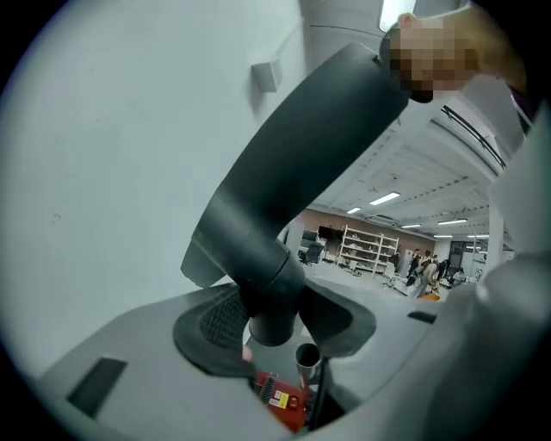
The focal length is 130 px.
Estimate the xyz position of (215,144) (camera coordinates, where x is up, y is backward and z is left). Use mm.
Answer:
(121, -184, 99)

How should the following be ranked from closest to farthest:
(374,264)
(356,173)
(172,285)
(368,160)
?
1. (172,285)
2. (368,160)
3. (356,173)
4. (374,264)

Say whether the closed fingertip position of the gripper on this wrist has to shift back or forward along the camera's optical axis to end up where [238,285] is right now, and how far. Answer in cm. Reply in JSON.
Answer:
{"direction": "back", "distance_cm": 3.8}

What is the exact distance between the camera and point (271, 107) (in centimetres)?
33.0

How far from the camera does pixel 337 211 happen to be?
5.277 metres

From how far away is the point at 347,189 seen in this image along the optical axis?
3.083m

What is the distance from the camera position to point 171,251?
0.151 m

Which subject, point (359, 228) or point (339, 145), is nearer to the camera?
point (339, 145)

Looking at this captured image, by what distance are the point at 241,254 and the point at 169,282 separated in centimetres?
18.0

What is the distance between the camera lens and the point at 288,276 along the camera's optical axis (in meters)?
0.071

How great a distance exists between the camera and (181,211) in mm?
157

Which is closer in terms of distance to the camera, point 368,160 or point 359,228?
point 368,160

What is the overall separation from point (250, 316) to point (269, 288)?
0.133 ft

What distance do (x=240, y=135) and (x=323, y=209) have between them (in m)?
5.615

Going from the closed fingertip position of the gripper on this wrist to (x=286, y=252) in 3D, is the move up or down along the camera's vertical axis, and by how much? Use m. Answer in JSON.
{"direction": "up", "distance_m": 0.033}

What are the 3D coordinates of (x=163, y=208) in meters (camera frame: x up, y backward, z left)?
(0.012, -0.130, 0.139)

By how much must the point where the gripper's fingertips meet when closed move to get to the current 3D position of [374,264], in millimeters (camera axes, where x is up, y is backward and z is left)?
(-1907, -4428, -4156)

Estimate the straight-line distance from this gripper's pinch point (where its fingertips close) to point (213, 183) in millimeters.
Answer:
189

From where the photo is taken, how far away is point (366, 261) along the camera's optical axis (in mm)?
4726

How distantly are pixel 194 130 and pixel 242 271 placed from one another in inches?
7.34

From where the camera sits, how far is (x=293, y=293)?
0.238 ft

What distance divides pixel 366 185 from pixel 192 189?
3.351 meters

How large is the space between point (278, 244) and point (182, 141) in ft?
0.557

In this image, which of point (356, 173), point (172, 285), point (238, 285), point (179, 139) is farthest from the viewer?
point (356, 173)

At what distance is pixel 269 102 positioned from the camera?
1.017 ft

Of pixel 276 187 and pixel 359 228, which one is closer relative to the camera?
pixel 276 187

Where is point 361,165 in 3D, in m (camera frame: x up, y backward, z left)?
(0.988, -2.077, -1.586)
